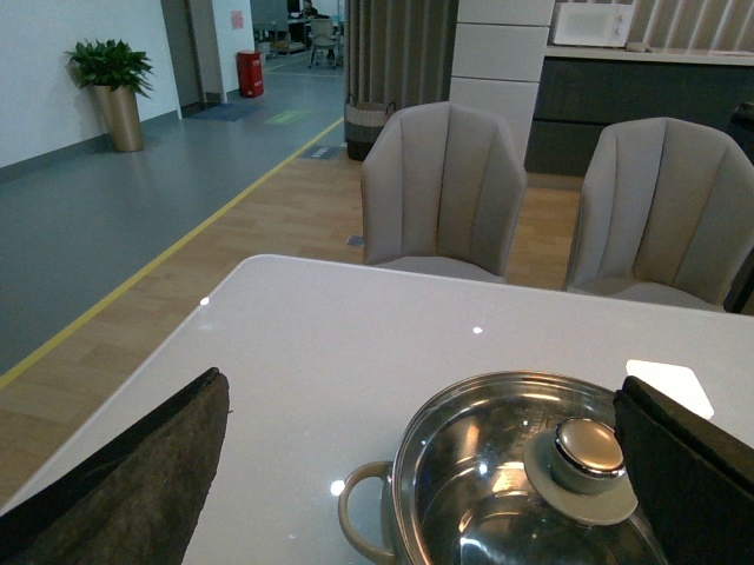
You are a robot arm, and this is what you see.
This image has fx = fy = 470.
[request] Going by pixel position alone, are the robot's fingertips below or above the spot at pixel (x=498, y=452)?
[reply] Above.
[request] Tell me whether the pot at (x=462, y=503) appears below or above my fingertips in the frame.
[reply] Below.
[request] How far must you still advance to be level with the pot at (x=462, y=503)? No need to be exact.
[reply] Approximately 17 cm.
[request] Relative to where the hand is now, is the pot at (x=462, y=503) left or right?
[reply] Right.
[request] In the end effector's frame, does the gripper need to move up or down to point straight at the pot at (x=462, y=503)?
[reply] Down.
